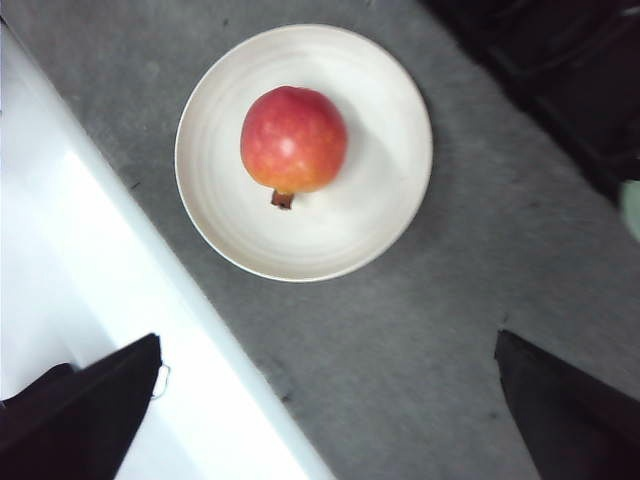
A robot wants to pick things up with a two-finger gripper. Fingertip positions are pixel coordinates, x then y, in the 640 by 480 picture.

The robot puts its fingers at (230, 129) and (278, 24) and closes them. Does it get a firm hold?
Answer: No

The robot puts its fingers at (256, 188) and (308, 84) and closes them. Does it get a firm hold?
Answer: Yes

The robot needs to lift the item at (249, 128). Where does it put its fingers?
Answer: [[235, 144], [351, 139]]

